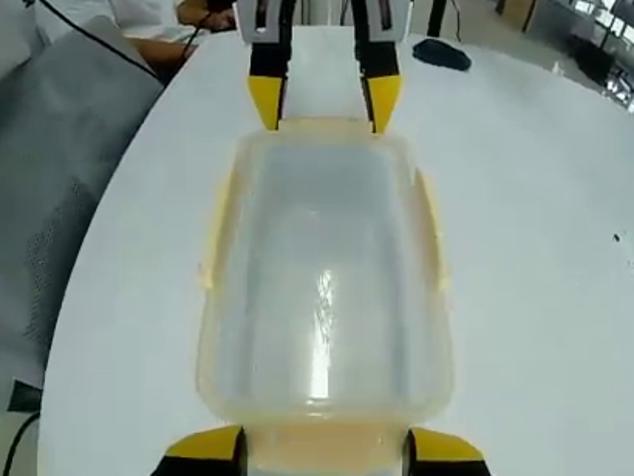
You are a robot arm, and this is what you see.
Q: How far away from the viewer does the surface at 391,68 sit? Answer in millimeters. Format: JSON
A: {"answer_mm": 178}
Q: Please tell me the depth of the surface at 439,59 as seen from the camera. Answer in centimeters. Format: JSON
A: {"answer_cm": 45.8}
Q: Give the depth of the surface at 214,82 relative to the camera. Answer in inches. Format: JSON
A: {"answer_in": 16.2}
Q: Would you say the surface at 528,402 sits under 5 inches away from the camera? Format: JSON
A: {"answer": false}
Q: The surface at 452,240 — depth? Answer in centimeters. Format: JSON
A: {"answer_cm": 26.0}
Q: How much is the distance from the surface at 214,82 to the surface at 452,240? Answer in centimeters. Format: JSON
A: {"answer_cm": 37.4}
